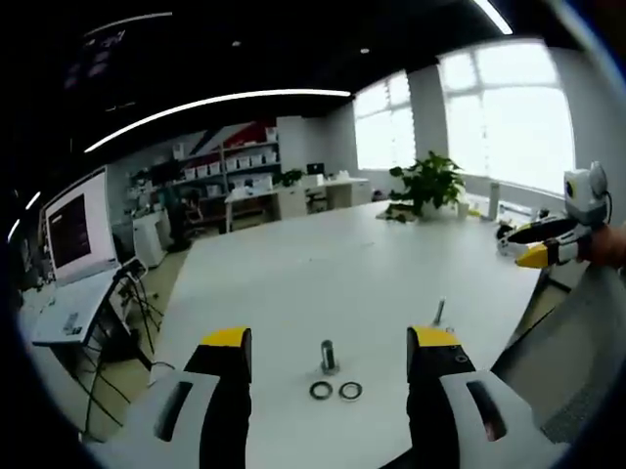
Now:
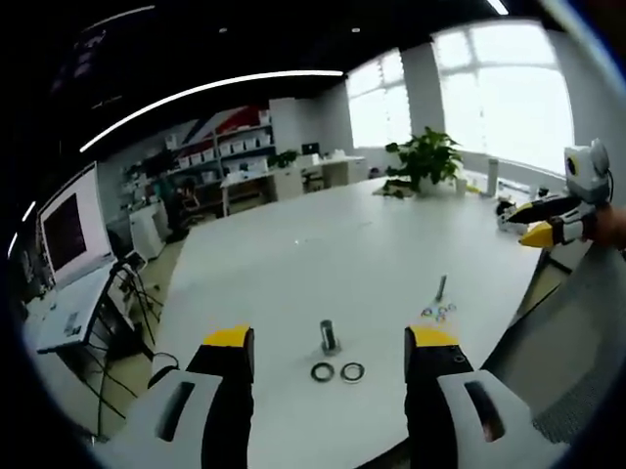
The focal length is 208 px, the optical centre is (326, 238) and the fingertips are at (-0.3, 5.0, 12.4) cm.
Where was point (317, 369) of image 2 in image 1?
[315, 387]
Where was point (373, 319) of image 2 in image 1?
[372, 340]
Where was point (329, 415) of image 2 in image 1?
[326, 431]
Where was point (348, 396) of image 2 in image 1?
[346, 414]
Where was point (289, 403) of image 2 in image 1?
[287, 418]
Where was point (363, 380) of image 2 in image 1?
[361, 399]
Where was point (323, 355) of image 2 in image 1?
[322, 374]
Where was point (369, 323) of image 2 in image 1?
[368, 344]
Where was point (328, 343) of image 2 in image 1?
[327, 363]
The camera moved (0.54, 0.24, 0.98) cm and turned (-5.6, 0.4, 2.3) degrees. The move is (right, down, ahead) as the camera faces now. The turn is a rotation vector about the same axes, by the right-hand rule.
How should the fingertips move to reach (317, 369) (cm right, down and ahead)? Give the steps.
Same point in image 1: (315, 387)
Lens distortion: too large to triangulate
Depth by eye ≈ 26.9 cm
Right of the camera ≈ -1.4 cm
Down from the camera ≈ 19.8 cm
From the fingertips = (right, down, depth) − fingertips = (-1.4, 19.8, 26.9) − (-0.3, 5.0, 12.4) = (-1.1, 14.8, 14.5) cm
Would closing now pinch that exact spot? no
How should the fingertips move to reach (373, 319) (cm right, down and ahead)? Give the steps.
Same point in image 1: (372, 340)
Lens distortion: small
With the camera's turn undone = (372, 340) rotated by (5.6, -0.4, -2.3) degrees = (372, 314)
Parallax in y = 314 − 319 = -5 px, too small to triangulate
Depth by eye ≈ 34.7 cm
Right of the camera ≈ 8.4 cm
Down from the camera ≈ 14.6 cm
From the fingertips = (right, down, depth) − fingertips = (8.4, 14.6, 34.7) − (-0.3, 5.0, 12.4) = (8.7, 9.6, 22.3) cm
Would closing now pinch that exact spot? no
